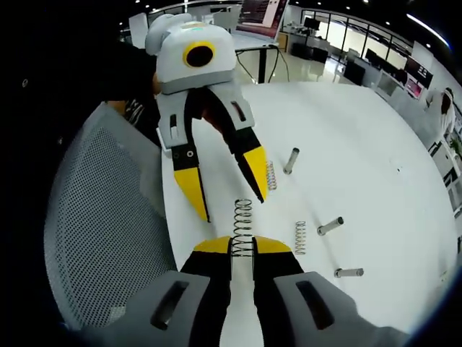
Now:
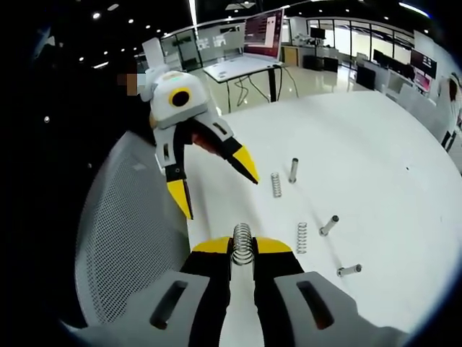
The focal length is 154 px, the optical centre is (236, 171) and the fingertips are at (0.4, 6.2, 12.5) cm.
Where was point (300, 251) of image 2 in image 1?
[299, 252]
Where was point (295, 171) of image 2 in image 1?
[293, 162]
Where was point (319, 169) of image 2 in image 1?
[316, 162]
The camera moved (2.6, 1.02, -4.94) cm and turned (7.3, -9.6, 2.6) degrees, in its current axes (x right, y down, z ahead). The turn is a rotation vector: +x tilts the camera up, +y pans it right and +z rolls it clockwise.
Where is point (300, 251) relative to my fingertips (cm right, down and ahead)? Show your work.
Match in image 1: (299, 252)
Lens distortion: significant, but it mostly cancels in the depth
Without the rotation = (299, 252) rotated by (-7.3, 9.6, -2.6) degrees = (344, 285)
Parallax in x = 344 - 300 = 44 px
Pixels from centre = 344 - 236 = 108 px
Depth = (focal length * move right - pixels from centre * move ahead) / parallax = (154 * 2.6 - 108 * (-4.94)) / 44 = (400.4 - (-533.52)) / 44 = 933.92 / 44 = 21.2 cm
Right of the camera ≈ 10.6 cm
Down from the camera ≈ 13.3 cm
Offset = (right, down, depth) - fingertips = (10.6, 13.3, 21.2) - (0.4, 6.2, 12.5) = (10.2, 7.1, 8.7) cm
Between the fingers? no
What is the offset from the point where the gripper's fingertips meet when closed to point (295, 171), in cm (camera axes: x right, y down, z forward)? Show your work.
Match in image 1: (293, 162)
Lens distortion: small
Without the rotation = (293, 162) rotated by (-7.3, 9.6, -2.6) degrees = (325, 178)
Parallax in x = 325 - 295 = 30 px
Pixels from centre = 325 - 236 = 89 px
Depth = (focal length * move right - pixels from centre * move ahead) / parallax = (154 * 2.6 - 89 * (-4.94)) / 30 = (400.4 - (-439.66)) / 30 = 840.06 / 30 = 28.0 cm
Right of the camera ≈ 11.3 cm
Down from the camera ≈ 0.1 cm
Offset = (right, down, depth) - fingertips = (11.3, 0.1, 28.0) - (0.4, 6.2, 12.5) = (10.9, -6.1, 15.5) cm
Between the fingers? no
